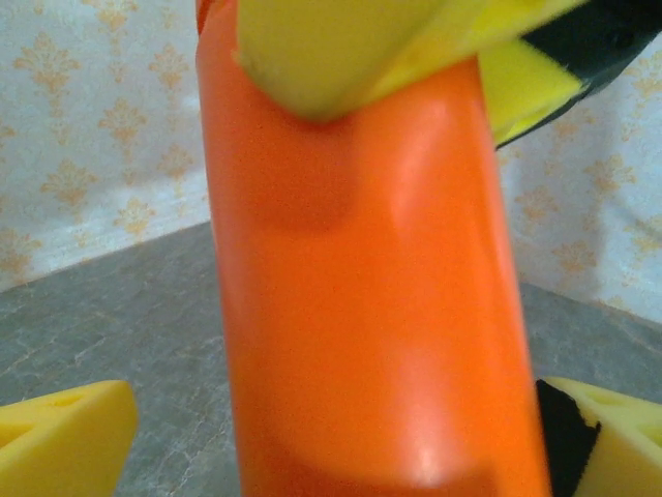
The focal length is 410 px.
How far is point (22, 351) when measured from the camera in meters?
0.356

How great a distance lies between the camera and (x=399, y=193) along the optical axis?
0.058m

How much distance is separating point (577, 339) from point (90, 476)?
51.6 cm

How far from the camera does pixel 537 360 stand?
0.422m

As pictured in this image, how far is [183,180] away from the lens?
0.591 meters

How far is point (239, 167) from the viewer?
64 mm

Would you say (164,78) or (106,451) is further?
(164,78)

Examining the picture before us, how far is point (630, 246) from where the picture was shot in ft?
1.779

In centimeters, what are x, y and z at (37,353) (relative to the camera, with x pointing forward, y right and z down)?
(35.7, -25.5, 9.2)

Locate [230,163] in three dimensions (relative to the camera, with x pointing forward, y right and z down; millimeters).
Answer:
(66, -16, -14)

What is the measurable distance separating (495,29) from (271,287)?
0.143 ft

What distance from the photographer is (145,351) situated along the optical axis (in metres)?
0.373

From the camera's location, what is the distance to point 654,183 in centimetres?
50.9

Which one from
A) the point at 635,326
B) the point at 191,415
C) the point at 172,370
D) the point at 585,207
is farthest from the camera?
the point at 585,207

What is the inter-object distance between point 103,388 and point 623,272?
0.658m

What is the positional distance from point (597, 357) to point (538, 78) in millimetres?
457

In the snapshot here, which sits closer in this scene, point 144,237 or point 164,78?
point 164,78

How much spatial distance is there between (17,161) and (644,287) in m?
0.774

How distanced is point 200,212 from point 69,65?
260mm

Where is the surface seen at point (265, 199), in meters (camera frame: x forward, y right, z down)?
(0.062, -0.009, -0.008)

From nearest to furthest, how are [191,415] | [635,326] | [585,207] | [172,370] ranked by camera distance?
[191,415] < [172,370] < [635,326] < [585,207]

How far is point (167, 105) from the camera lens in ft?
1.735

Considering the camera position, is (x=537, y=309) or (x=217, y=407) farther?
(x=537, y=309)
